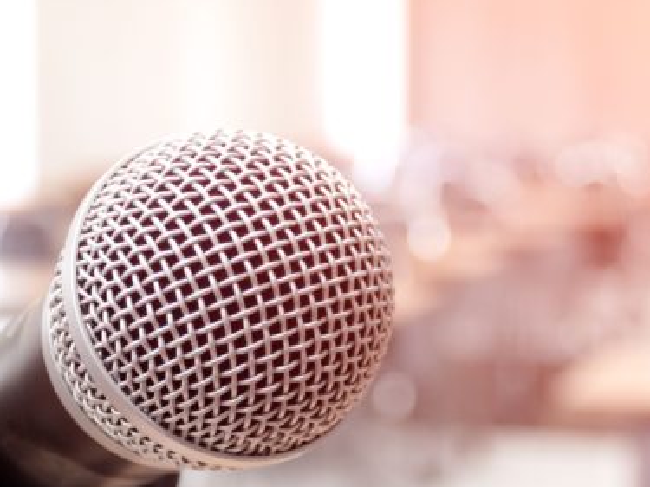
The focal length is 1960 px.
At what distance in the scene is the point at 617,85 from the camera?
15.2 meters

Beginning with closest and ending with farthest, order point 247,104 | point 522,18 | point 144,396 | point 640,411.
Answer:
point 144,396 → point 640,411 → point 247,104 → point 522,18

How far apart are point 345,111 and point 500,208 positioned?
4052 mm

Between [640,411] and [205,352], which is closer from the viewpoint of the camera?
[205,352]

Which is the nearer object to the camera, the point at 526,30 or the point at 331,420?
the point at 331,420

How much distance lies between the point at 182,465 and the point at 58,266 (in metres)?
0.08

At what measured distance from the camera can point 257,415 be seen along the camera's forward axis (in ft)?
2.20

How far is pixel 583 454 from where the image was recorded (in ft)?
24.9

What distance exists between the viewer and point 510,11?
15356mm

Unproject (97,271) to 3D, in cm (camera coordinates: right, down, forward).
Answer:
(-8, 1, 68)

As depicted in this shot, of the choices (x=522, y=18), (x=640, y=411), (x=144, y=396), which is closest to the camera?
(x=144, y=396)

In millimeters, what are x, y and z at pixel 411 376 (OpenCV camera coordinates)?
(320, 492, 7195)

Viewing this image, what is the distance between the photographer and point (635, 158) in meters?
14.2

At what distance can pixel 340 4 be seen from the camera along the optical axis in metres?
14.2

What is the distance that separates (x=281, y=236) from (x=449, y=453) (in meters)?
6.86

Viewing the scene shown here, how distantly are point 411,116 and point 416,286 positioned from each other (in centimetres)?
962

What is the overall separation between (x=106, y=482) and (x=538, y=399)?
8166mm

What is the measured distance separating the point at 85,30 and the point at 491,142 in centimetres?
632

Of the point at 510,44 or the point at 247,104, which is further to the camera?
the point at 510,44

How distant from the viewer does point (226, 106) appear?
11.7 metres

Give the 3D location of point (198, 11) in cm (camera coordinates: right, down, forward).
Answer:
(-72, -132, 1118)

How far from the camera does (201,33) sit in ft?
36.9

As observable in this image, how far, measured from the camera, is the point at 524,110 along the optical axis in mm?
15403
